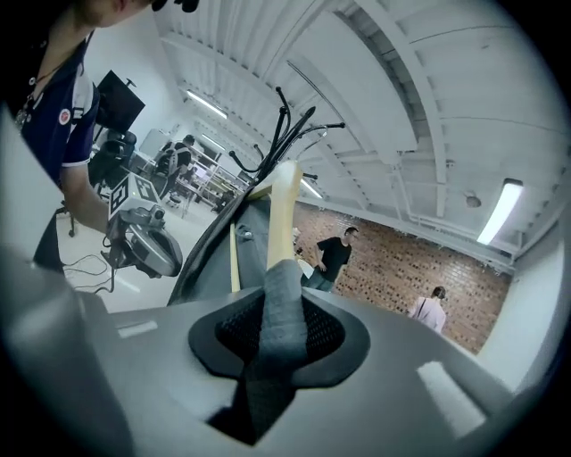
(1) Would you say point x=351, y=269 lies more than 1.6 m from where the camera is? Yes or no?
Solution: yes
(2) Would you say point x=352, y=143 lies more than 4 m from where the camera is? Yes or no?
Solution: no
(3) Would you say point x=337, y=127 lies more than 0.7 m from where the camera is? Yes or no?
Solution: no
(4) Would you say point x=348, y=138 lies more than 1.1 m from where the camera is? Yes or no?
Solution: yes
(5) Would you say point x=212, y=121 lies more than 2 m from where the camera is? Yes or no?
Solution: yes
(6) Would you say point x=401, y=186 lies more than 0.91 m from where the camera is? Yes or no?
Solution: yes
